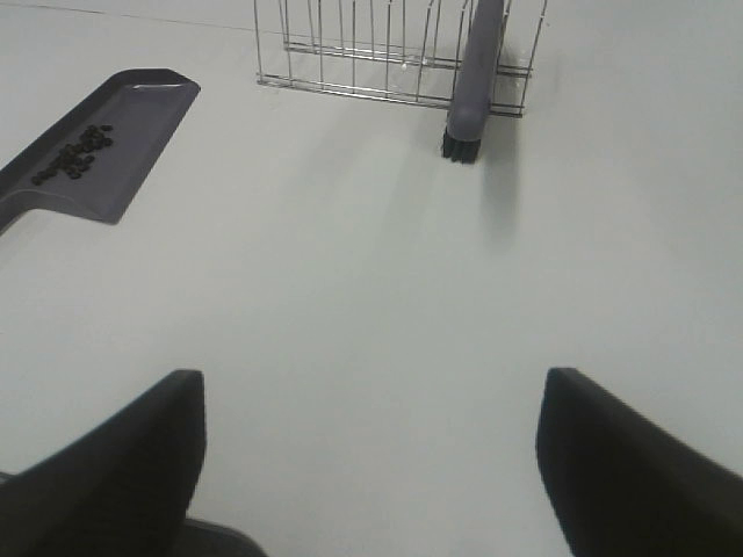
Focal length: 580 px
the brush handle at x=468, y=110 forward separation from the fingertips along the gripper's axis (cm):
33.2
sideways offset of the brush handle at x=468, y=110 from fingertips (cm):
7.7 to the right
